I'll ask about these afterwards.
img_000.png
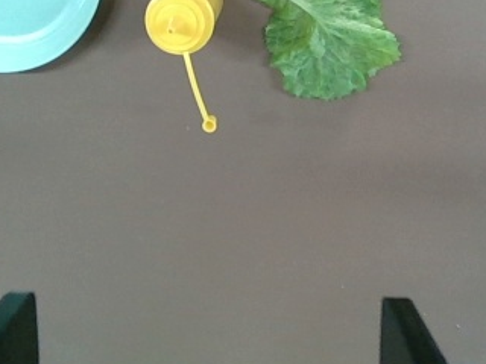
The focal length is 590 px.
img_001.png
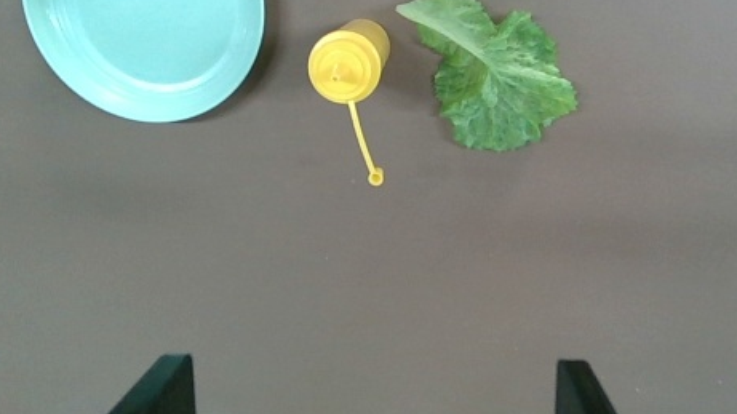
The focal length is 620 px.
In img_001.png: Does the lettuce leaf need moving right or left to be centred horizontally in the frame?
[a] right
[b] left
[b]
